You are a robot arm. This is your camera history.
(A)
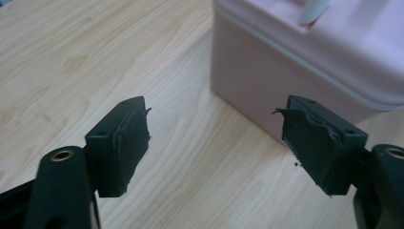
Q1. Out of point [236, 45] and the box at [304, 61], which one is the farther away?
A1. point [236, 45]

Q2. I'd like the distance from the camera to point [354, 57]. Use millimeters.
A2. 112 mm

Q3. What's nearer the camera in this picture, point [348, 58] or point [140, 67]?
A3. point [348, 58]

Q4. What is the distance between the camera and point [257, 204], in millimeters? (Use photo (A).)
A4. 225 mm

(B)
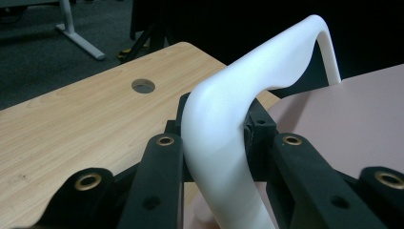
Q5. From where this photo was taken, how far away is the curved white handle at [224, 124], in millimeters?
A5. 89 mm

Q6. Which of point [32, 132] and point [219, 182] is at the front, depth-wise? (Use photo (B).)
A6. point [219, 182]

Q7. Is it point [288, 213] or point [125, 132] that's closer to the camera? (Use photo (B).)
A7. point [288, 213]

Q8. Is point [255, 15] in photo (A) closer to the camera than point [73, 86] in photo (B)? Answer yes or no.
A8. yes

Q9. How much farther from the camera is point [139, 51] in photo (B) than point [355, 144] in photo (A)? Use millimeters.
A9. 1499 mm

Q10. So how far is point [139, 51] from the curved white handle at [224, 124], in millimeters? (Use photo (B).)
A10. 1632 mm

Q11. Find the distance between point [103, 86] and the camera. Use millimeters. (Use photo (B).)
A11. 419 mm

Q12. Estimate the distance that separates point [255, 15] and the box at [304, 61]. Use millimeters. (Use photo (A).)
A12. 44 mm

